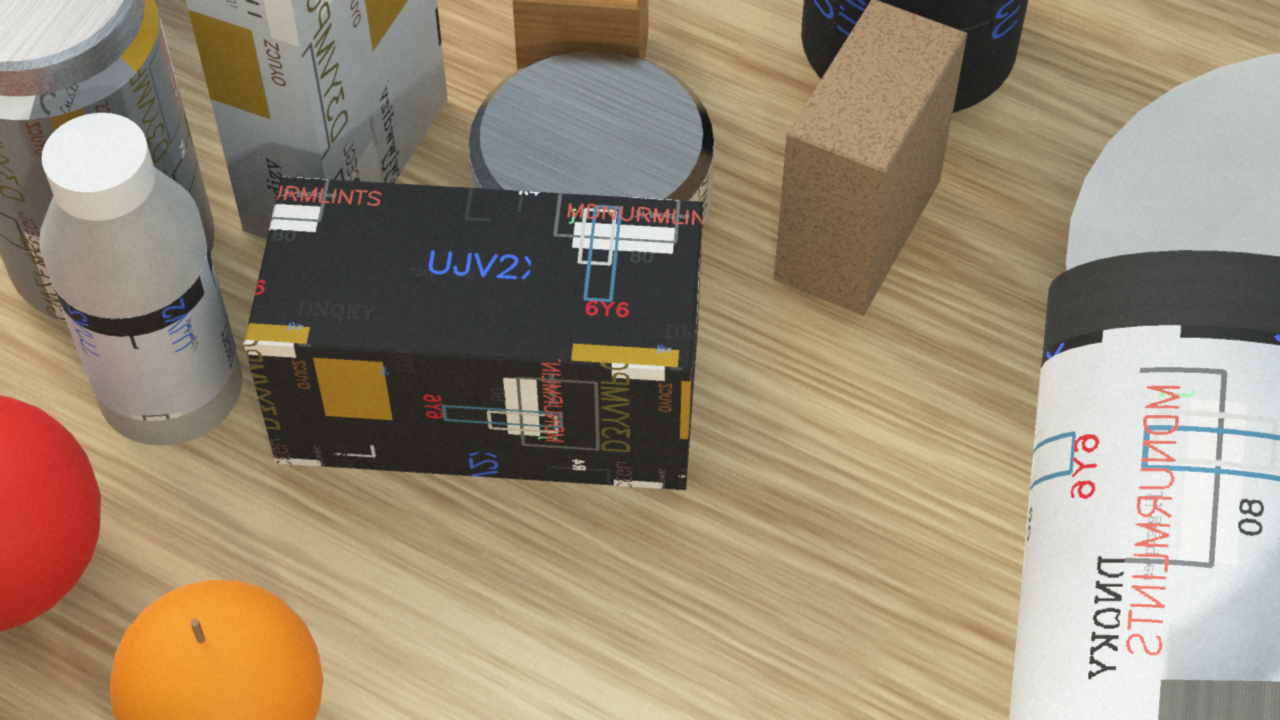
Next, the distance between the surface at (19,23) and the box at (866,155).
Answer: 26.1 centimetres
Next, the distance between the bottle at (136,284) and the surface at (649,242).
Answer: 15.6 centimetres
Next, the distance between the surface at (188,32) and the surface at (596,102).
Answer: 17.4 centimetres
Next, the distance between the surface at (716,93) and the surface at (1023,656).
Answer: 40.6 centimetres
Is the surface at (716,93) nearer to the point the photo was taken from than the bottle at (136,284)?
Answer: No
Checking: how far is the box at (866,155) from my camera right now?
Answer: 65.9 centimetres
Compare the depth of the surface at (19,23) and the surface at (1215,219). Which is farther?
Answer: The surface at (1215,219)
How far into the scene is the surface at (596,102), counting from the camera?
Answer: 72.9 centimetres
